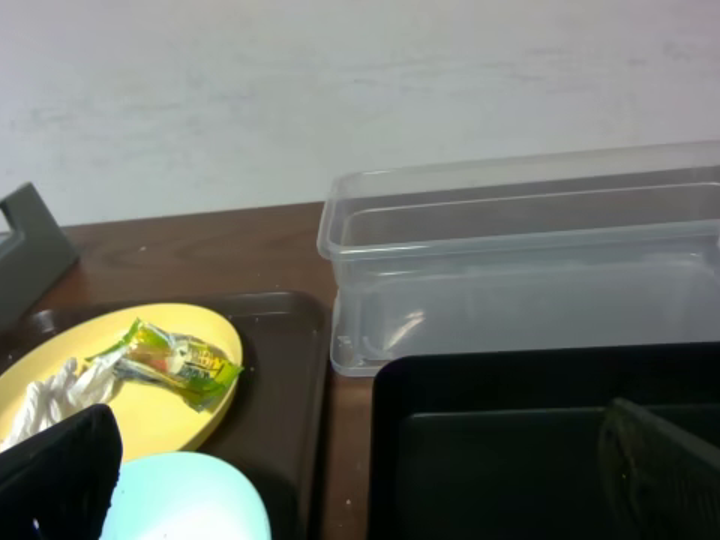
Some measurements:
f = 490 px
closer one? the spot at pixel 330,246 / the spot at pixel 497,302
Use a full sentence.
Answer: Between the spot at pixel 497,302 and the spot at pixel 330,246, the nearer to the camera turns out to be the spot at pixel 330,246.
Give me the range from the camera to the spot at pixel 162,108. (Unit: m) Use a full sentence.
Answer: Looking through the camera, the spot at pixel 162,108 is about 0.563 m away.
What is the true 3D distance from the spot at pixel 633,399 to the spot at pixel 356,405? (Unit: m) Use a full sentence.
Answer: The distance from the spot at pixel 633,399 to the spot at pixel 356,405 is 0.169 m.
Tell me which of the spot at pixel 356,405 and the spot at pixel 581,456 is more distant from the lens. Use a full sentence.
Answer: Between the spot at pixel 356,405 and the spot at pixel 581,456, the more distant from the lens is the spot at pixel 356,405.
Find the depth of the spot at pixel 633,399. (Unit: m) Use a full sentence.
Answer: The photo places the spot at pixel 633,399 at a depth of 0.293 m.
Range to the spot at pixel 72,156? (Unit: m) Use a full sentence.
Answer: From the look of it, the spot at pixel 72,156 is 0.594 m from the camera.
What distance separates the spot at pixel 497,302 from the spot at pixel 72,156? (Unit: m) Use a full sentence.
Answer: The distance separating the spot at pixel 497,302 and the spot at pixel 72,156 is roughly 0.539 m.
